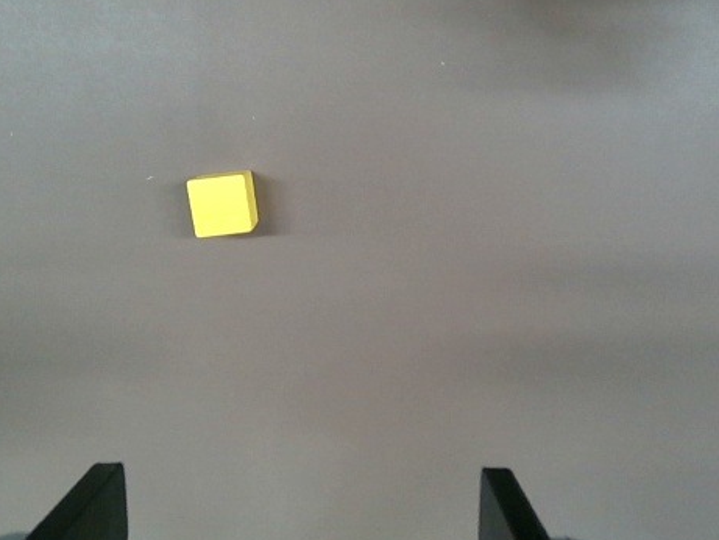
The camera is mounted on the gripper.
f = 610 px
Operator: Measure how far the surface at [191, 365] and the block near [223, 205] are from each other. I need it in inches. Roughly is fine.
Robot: Roughly 7 inches.
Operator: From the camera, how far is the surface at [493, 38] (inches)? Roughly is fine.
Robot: Roughly 21 inches.
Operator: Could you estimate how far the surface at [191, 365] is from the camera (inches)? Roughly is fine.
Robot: Roughly 24 inches.
